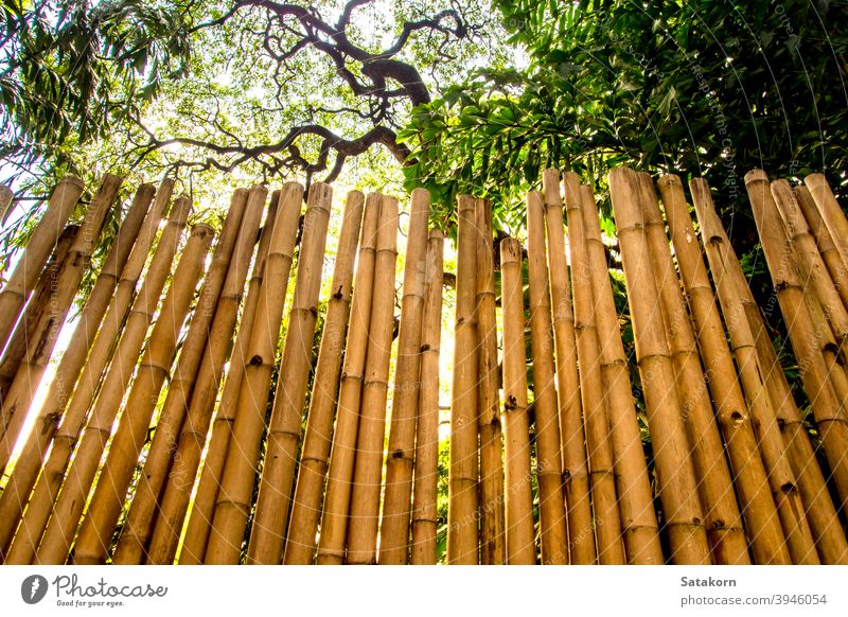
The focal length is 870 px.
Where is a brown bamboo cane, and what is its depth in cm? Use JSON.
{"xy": [592, 385], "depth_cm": 256.8}
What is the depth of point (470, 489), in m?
2.492
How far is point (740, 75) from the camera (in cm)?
331.5
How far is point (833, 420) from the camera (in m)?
2.531
